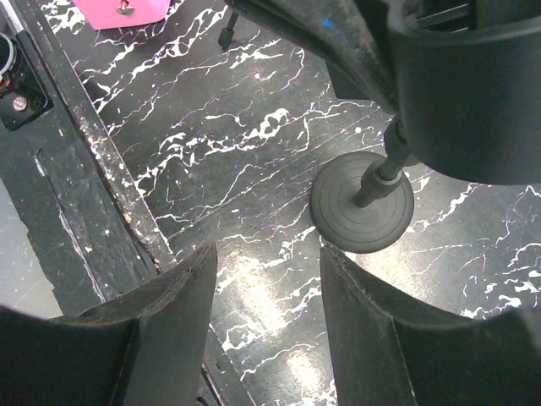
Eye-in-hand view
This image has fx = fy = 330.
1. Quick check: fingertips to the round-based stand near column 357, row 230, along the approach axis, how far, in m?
0.132 metres.
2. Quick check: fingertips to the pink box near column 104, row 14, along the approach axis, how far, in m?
0.366 metres.
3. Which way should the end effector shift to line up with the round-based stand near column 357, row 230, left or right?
Right.
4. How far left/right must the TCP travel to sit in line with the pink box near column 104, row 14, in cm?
Left: 20.8 centimetres.
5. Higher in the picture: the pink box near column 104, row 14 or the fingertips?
The pink box near column 104, row 14.
